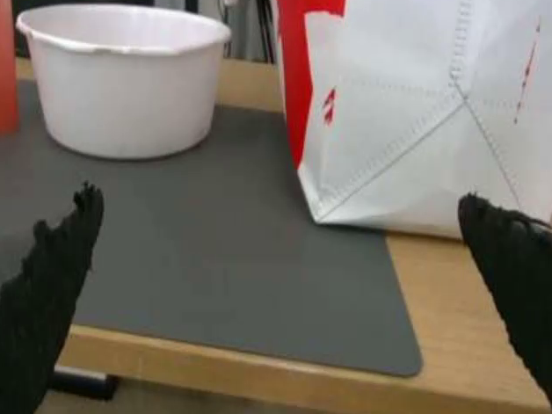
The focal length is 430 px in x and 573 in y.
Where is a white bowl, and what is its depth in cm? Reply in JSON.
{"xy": [126, 74], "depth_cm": 39.6}
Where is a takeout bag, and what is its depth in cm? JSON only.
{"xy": [445, 17], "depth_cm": 32.0}
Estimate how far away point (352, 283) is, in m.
0.328
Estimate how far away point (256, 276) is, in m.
0.324
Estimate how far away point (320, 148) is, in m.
0.356
